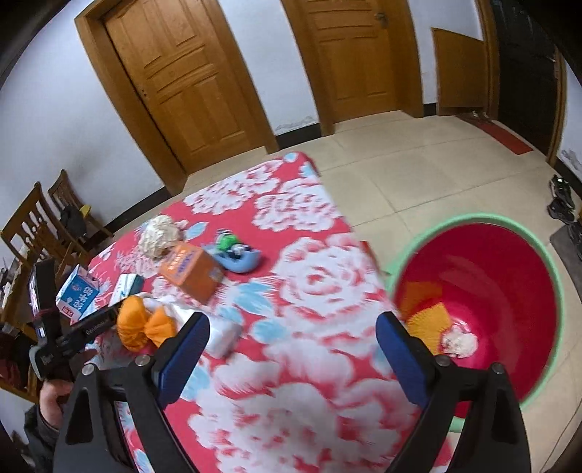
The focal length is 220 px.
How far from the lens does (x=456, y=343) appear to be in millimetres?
300

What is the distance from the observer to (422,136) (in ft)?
4.142

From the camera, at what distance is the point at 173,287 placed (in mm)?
249

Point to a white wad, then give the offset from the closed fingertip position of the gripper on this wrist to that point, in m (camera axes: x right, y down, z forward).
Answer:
[458, 343], offset (0.301, 0.127, 0.169)

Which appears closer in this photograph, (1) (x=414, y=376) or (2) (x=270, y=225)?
(1) (x=414, y=376)

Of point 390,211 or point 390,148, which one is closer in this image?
point 390,211

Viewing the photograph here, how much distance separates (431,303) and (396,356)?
36.4cm

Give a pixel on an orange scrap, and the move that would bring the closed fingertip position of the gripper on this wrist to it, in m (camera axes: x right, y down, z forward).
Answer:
[426, 320], offset (0.254, 0.091, 0.225)

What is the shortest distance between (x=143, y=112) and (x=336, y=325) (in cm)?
202.1

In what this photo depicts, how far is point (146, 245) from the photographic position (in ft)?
0.882

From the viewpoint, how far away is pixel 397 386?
0.124 metres

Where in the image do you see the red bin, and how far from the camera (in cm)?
(473, 218), 20.6 cm

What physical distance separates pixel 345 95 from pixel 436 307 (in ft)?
5.986

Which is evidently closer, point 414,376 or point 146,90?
point 414,376

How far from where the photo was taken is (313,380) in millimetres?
146

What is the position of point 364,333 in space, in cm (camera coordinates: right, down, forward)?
(5.5, 6.1, 15.7)

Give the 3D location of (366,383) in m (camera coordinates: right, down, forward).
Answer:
(0.053, 0.093, 0.133)

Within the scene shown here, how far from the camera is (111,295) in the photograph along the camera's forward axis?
288mm

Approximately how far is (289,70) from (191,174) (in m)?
1.271

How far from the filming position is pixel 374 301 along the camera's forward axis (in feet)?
0.558
